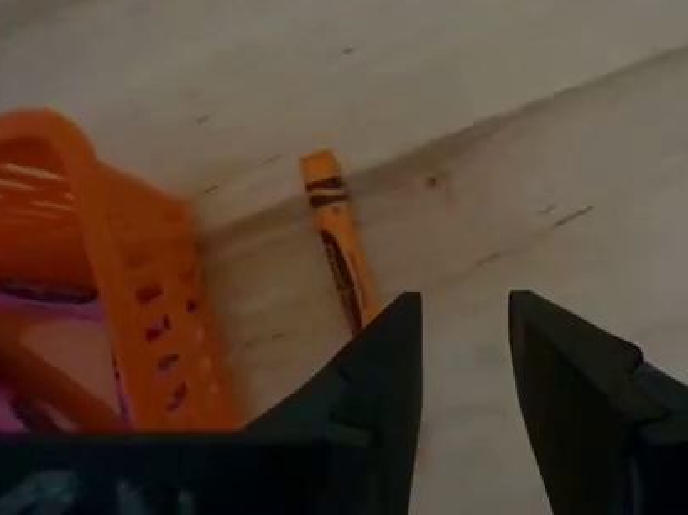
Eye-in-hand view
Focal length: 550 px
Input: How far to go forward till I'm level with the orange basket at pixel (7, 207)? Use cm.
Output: 1.0cm.
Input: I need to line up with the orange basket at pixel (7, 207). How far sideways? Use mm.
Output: Roughly 97mm to the left for the orange basket at pixel (7, 207).
